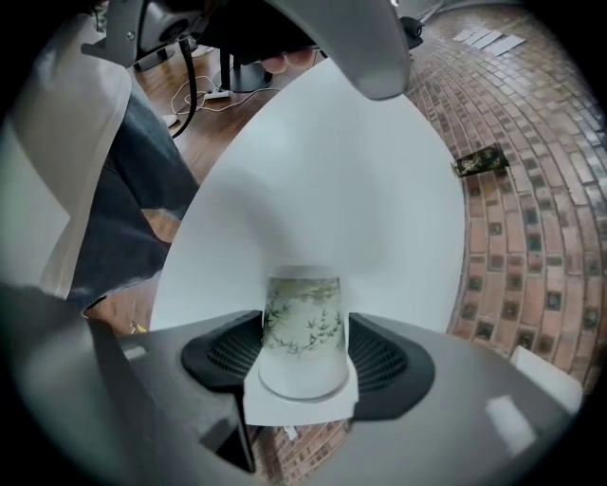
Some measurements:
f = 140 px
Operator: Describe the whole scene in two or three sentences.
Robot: A wide-angle view looks past two dark, ridged gripper jaws at a pale cup with a green leaf pattern, with a white table behind it. On the left is someone in dark trousers and a light top, near a wooden floor with some cables. On the right is a reddish brick surface with a small dark patterned object near the table's edge.
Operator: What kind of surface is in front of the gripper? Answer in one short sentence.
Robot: It is a plain, smooth white tabletop.
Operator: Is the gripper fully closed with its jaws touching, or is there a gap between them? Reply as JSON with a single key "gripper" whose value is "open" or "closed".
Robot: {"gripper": "open"}
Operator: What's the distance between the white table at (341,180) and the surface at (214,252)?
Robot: approx 15.6cm
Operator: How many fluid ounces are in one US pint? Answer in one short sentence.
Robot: There are 16 US fluid ounces in one US pint.
